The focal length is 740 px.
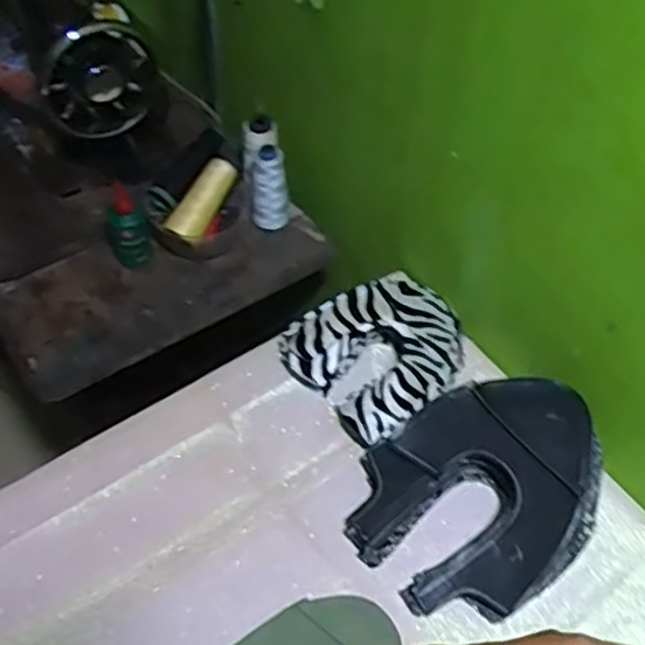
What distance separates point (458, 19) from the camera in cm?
68.2

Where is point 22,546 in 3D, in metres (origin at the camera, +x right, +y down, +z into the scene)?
(-0.275, 0.207, 0.704)

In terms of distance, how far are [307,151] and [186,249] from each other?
0.216 metres

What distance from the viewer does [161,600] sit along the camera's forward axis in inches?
26.96

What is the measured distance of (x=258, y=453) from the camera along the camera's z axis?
76.8 cm

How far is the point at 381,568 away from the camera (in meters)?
0.698

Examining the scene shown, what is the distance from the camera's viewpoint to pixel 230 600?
68.7cm

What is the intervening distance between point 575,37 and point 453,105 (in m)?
0.186

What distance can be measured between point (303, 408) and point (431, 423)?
0.483ft

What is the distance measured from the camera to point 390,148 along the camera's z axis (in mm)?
873

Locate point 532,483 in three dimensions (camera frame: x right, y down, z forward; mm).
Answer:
(194, 148, 675)

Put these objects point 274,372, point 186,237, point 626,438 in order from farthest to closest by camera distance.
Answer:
1. point 186,237
2. point 274,372
3. point 626,438

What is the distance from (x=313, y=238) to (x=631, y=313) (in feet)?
1.463

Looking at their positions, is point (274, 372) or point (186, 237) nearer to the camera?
point (274, 372)

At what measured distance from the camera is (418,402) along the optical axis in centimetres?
75.3

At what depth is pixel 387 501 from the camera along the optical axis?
0.708 meters

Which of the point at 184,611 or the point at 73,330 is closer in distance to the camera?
the point at 184,611

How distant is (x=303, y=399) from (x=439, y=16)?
406 mm

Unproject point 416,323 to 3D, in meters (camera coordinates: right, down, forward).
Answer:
(0.101, 0.001, 0.790)

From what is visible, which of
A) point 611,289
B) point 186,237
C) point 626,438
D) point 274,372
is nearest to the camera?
point 611,289

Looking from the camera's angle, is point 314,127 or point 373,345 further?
point 314,127

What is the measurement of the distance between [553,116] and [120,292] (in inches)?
21.87

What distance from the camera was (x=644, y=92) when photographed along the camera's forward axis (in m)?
0.532
